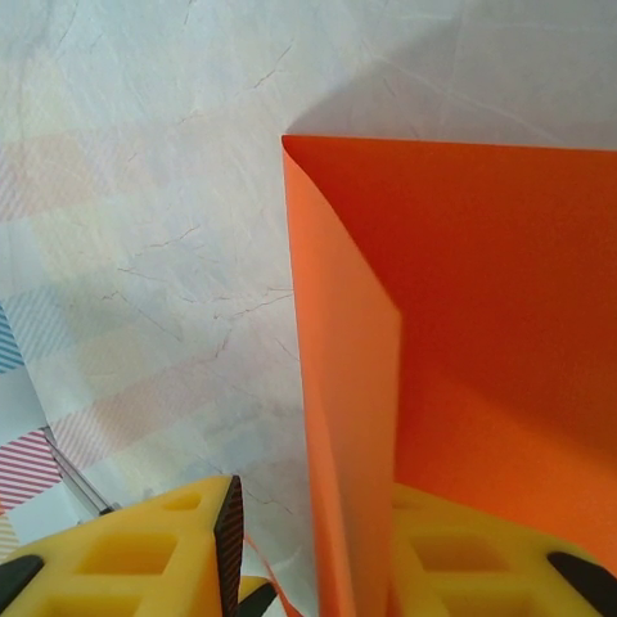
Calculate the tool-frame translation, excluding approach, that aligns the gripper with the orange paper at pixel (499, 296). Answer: right: 37 mm, up: 35 mm
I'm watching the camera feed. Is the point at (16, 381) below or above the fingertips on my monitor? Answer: above
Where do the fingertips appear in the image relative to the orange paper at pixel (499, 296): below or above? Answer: below
